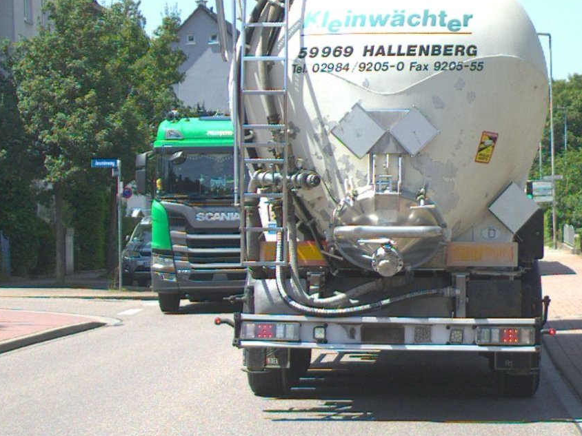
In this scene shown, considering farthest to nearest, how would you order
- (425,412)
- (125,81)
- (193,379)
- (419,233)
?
1. (125,81)
2. (193,379)
3. (425,412)
4. (419,233)

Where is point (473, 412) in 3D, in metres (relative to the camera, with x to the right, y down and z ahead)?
(1.47, 1.56, 19.02)

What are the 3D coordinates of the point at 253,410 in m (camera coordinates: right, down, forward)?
(-0.30, 1.55, 19.04)

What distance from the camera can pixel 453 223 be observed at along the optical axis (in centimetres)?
1759

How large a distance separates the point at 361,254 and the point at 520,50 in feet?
6.54

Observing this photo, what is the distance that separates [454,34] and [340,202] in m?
1.52

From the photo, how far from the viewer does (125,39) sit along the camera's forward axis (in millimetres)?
59167

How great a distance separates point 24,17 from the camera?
61.8 m

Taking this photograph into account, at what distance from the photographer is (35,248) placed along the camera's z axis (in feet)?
191

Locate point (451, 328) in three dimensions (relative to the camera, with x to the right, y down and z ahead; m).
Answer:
(1.19, 0.81, 17.47)

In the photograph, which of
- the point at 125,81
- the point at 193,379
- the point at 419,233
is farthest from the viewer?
the point at 125,81

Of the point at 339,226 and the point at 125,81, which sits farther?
the point at 125,81

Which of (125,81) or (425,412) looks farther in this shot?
(125,81)

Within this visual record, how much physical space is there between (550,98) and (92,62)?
114ft

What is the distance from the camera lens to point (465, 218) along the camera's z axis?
17.8m

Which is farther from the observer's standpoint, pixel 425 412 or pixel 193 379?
pixel 193 379

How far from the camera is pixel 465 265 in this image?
18.1 m

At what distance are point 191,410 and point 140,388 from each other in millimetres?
2901

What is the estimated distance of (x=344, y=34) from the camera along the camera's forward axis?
1765cm

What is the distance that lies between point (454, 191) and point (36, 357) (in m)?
11.1

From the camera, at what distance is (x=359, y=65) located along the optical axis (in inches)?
691

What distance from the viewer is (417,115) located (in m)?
17.5

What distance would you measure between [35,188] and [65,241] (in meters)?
2.69
